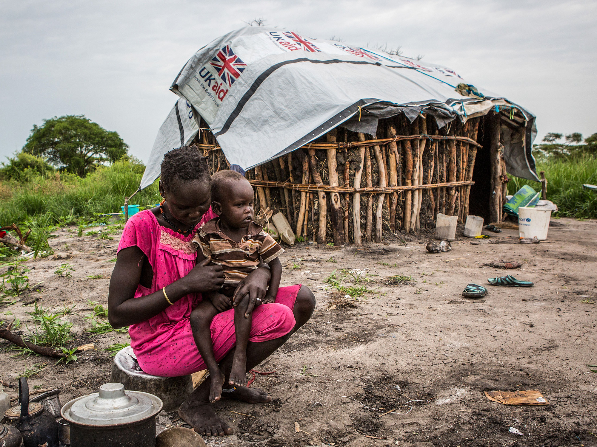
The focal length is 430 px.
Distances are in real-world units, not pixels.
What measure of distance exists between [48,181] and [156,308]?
10194 mm

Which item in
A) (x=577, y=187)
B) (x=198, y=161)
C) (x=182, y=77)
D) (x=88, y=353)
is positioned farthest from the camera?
(x=577, y=187)

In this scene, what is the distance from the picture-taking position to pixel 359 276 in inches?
167

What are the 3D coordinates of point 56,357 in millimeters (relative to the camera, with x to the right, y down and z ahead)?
(-1431, 795, 2529)

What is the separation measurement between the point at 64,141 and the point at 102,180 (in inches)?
809

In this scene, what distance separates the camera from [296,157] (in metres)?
5.73

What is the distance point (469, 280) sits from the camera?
4.21m

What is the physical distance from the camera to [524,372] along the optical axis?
2258 mm

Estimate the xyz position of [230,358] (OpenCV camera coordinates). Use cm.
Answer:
(-29, 58, 182)

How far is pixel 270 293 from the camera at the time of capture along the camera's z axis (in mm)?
1966

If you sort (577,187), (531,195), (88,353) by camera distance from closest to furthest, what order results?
(88,353) → (531,195) → (577,187)

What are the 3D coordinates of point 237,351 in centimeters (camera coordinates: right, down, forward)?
(-25, 53, 176)

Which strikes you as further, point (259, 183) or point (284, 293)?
point (259, 183)

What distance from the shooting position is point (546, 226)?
6211mm

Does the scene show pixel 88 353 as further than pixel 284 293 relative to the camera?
Yes

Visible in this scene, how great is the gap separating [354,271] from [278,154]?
63.7 inches

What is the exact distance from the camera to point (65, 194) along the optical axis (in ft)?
30.5

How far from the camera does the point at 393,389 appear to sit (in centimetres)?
216

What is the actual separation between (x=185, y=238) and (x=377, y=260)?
350 cm

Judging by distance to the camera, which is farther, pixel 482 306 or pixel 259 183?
pixel 259 183

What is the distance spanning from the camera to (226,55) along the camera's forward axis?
571cm

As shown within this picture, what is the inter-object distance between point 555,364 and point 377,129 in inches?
161

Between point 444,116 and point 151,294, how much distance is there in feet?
17.3
